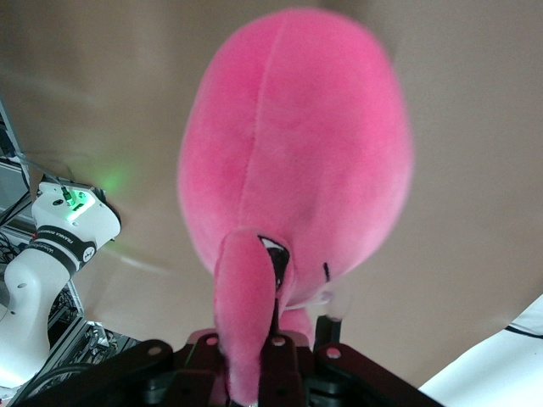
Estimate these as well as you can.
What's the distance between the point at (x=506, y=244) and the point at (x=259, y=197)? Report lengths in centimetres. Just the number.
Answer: 61.3
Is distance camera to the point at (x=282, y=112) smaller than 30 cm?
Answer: yes
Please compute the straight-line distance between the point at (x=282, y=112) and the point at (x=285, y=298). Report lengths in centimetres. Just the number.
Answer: 8.6
